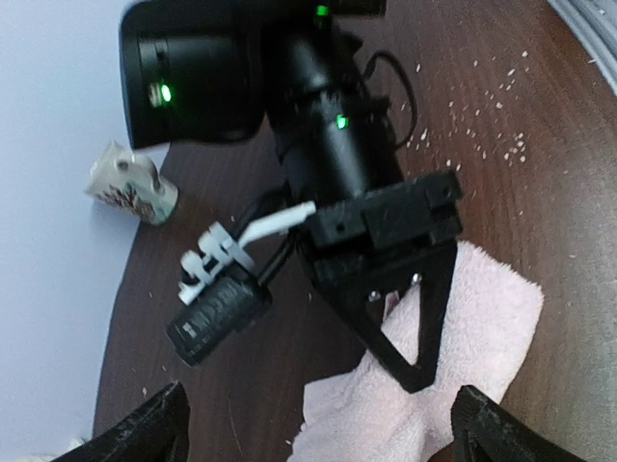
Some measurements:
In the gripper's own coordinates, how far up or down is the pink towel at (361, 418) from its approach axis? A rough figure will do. 75 millimeters down
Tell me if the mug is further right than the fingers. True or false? False
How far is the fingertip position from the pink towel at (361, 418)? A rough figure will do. 91 millimeters
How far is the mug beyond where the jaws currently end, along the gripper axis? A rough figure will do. 340 millimeters
